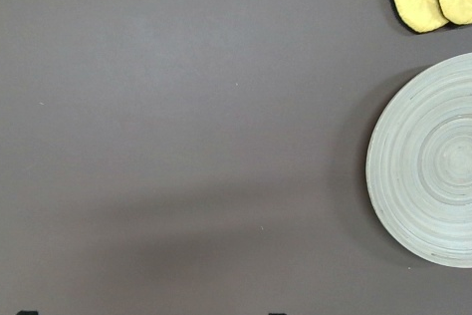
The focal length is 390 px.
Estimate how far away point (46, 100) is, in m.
0.548
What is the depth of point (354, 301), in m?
0.591
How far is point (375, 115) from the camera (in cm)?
54.7
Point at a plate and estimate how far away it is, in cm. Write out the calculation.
Location: (431, 148)
Edge pixels: (430, 68), (430, 260)
Size in the image = 260 − 68 = 192 px
Physical size ≈ 26.8 cm
Distance from the camera = focal length × physical size / size in the image = 390 × 26.8 / 192 = 54.4 cm
